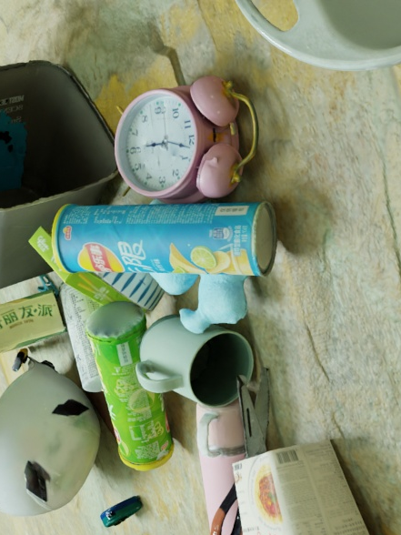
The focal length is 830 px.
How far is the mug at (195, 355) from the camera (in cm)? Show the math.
Edges: (139, 347), (252, 376)
Actual span parallel to the image plane ≈ 12.5 cm
Span in the image = √((252 - 139)² + (376 - 347)²) = 117 px
Distance from the camera = focal length × actual span / span in the image = 830 × 12.5 / 117 = 88.7 cm
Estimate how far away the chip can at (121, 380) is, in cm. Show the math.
Edges: (108, 303), (154, 469)
Actual span parallel to the image plane ≈ 20.6 cm
Span in the image = √((154 - 108)² + (469 - 303)²) = 172 px
Distance from the camera = focal length × actual span / span in the image = 830 × 20.6 / 172 = 99.4 cm
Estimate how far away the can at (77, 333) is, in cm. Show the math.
Edges: (72, 287), (94, 393)
Actual span parallel to the image plane ≈ 13.9 cm
Span in the image = √((94 - 72)² + (393 - 287)²) = 108 px
Distance from the camera = focal length × actual span / span in the image = 830 × 13.9 / 108 = 106.8 cm
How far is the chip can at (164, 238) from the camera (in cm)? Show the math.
Edges: (52, 238), (277, 238)
Actual span parallel to the image plane ≈ 21.9 cm
Span in the image = 277 - 52 = 225 px
Distance from the camera = focal length × actual span / span in the image = 830 × 21.9 / 225 = 80.8 cm
